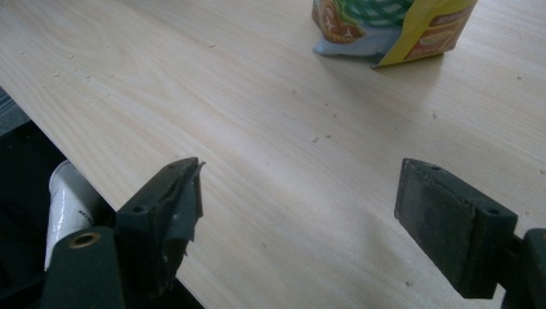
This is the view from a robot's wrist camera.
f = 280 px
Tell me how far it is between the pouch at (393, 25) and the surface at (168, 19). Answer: roughly 0.158m
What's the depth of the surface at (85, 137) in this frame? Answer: Maybe 0.161m.
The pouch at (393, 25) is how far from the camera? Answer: About 0.123m from the camera.
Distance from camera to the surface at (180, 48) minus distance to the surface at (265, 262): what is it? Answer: That's about 0.069m.
